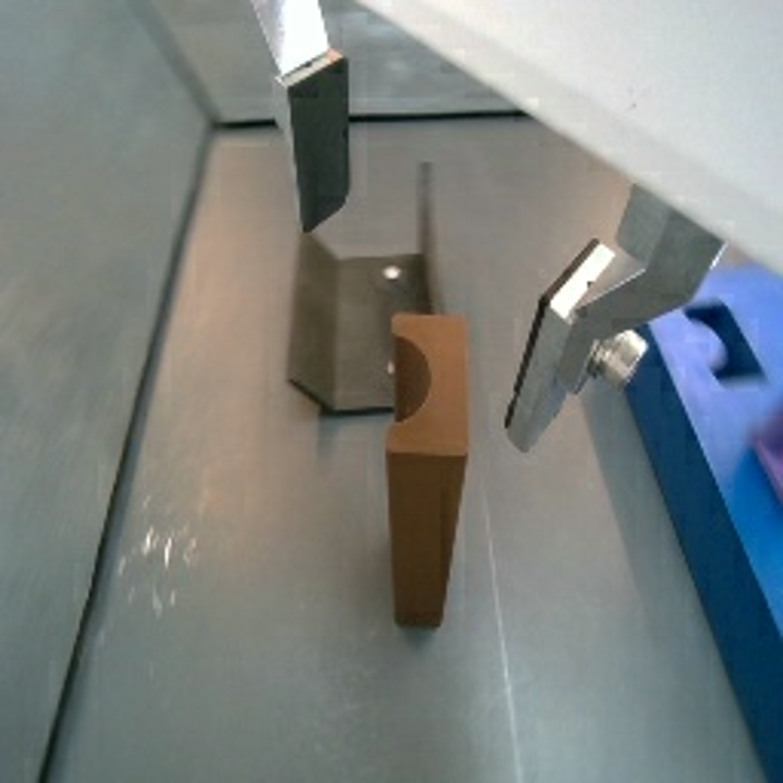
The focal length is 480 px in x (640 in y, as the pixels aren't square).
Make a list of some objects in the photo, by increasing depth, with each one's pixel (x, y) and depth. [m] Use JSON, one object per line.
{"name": "brown block", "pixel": [426, 451], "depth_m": 0.161}
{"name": "purple block", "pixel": [769, 445], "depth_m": 0.261}
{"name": "blue plastic board", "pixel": [711, 377], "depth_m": 0.293}
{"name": "metal bracket", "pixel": [344, 307], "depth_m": 0.389}

